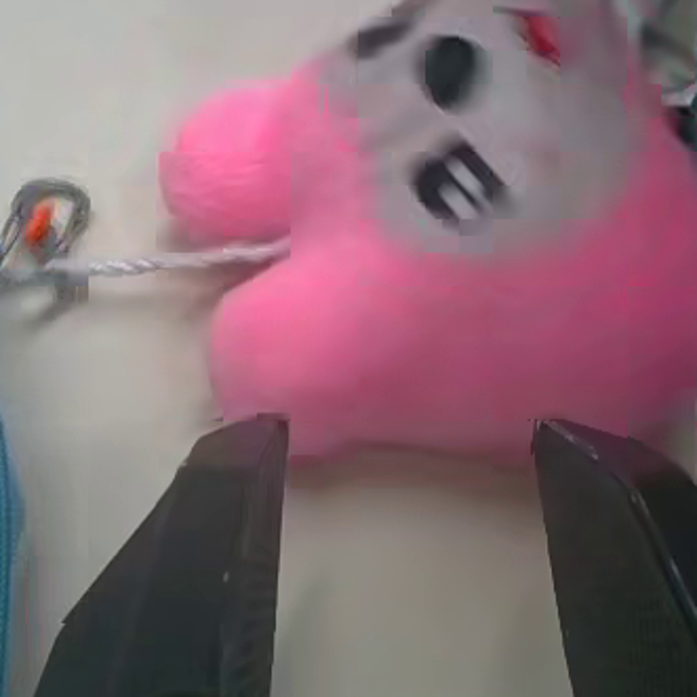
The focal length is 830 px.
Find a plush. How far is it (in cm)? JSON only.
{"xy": [510, 260], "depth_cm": 14.0}
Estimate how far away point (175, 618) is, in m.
0.064
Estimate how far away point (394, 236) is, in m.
0.143
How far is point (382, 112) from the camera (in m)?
0.146
